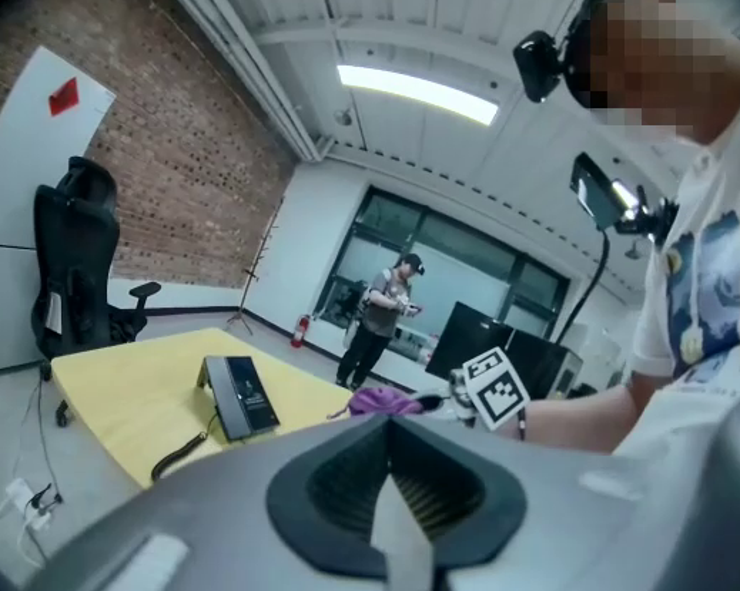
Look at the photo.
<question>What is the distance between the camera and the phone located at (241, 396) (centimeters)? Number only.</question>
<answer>38</answer>
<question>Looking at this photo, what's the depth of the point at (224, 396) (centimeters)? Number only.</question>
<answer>35</answer>
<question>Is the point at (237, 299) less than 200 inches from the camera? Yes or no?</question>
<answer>yes</answer>
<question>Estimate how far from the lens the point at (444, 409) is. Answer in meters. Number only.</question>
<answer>0.26</answer>
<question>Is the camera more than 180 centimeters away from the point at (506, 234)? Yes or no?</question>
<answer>yes</answer>
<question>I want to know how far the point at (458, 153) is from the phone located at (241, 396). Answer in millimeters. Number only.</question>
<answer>2708</answer>
